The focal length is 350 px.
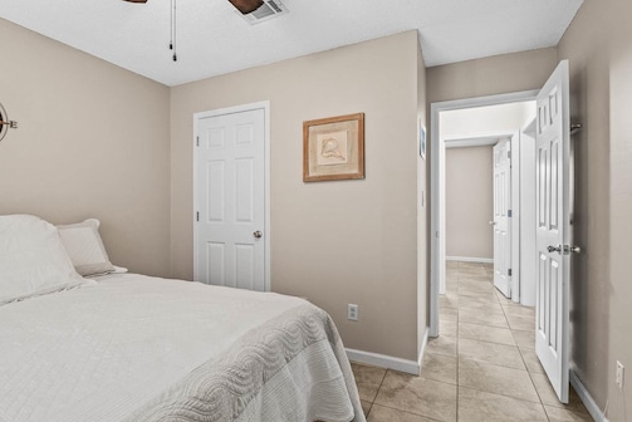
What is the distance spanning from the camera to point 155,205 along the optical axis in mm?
3303

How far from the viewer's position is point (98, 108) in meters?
2.73

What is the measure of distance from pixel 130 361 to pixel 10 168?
2.01 meters

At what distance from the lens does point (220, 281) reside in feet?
10.8

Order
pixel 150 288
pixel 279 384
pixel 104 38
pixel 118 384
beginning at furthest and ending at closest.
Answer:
pixel 104 38, pixel 150 288, pixel 279 384, pixel 118 384

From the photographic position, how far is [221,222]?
10.7 feet

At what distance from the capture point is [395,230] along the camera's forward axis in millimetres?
2591

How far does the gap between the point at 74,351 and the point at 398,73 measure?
8.14ft

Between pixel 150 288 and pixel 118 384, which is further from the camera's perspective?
pixel 150 288

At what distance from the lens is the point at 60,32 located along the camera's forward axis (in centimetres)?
229

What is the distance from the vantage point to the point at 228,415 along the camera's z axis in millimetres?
1033

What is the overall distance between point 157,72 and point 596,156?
3.35 metres

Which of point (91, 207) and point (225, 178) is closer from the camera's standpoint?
point (91, 207)

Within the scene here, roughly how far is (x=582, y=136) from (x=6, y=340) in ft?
10.1

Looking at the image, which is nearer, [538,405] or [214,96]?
[538,405]

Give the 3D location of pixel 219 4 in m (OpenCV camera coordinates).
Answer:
(-0.61, -1.30, 2.07)

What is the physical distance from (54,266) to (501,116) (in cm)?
488

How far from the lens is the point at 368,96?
2.64 m

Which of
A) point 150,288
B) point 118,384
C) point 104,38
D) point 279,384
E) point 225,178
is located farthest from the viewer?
point 225,178

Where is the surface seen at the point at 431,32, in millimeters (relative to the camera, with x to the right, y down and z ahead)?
(820, -1297, 2535)

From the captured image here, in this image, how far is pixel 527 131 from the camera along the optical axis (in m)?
4.12

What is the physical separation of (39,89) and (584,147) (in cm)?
366

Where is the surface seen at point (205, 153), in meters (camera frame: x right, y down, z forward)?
(-1.11, -0.57, 3.32)
